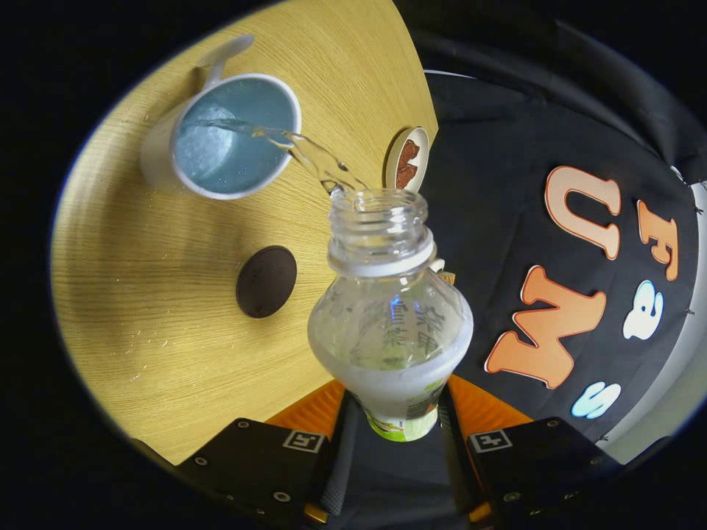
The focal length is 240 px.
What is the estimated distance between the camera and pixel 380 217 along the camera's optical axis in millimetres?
68

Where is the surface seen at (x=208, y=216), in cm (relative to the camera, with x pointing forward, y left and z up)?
(18.2, 13.1, 4.9)

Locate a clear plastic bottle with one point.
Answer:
(389, 310)

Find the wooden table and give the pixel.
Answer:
(144, 310)

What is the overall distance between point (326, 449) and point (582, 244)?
30.42 inches

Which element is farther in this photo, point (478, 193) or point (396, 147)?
point (478, 193)

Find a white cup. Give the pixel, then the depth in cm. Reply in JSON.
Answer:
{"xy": [228, 136], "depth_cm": 14.1}

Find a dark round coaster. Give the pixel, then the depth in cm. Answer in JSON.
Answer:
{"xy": [265, 282], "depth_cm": 28.1}

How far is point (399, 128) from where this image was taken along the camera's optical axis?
0.41 m

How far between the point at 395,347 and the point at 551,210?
2.366ft

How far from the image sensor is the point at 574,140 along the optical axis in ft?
1.49

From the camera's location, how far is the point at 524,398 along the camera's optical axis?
46.6 centimetres

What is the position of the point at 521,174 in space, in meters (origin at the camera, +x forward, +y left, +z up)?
(0.545, -0.482, 0.326)

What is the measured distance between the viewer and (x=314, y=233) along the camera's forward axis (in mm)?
341

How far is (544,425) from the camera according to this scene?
47mm

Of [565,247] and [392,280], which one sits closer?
[392,280]

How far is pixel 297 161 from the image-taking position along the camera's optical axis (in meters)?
0.24

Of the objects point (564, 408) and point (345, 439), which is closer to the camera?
point (345, 439)

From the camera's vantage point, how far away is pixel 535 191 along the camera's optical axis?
526 mm

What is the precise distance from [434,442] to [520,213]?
0.89 m

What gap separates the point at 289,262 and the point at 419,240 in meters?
0.26
